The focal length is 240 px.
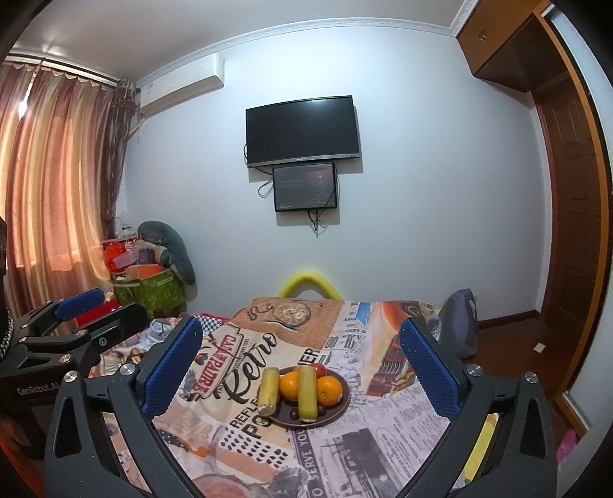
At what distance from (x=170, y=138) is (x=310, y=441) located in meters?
2.107

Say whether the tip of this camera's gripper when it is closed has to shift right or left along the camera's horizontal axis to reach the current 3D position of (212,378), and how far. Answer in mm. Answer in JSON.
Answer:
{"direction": "left", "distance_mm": 212}

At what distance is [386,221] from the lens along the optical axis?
1428 millimetres

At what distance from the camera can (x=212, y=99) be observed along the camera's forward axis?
1.477 metres

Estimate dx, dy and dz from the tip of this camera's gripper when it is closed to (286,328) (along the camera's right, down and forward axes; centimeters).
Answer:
(-4.1, 19.7, 58.5)

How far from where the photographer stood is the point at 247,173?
5.036 feet

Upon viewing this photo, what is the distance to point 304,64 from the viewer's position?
131.4 cm

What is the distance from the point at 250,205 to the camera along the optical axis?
1.569 m

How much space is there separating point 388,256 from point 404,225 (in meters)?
0.227

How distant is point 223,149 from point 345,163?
2.853 feet

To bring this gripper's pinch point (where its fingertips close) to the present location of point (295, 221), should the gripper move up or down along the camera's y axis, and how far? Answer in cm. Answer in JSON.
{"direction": "up", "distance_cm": 24.3}

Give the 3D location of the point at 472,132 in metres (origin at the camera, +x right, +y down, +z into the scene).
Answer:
(1.236, -0.866, 1.185)

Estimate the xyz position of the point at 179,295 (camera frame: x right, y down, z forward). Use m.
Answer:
(-0.938, 0.326, 1.671)

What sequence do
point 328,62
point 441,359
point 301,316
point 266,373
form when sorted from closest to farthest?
1. point 441,359
2. point 266,373
3. point 301,316
4. point 328,62

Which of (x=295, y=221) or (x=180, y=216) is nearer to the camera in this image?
(x=295, y=221)

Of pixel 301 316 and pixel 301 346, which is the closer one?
pixel 301 346

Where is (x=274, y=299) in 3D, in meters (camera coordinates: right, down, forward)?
(-0.096, 0.172, 0.885)

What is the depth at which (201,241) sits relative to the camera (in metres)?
1.679

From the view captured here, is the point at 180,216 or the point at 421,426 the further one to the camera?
the point at 180,216

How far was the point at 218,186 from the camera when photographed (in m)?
1.586

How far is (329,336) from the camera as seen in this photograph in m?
0.678

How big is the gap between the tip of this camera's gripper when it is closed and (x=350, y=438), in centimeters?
35.6

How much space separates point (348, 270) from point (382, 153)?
0.795m

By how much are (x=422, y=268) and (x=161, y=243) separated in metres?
1.860

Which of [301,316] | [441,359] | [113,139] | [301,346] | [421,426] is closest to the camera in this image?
[441,359]

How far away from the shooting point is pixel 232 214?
1.601 m

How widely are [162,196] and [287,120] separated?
1165 millimetres
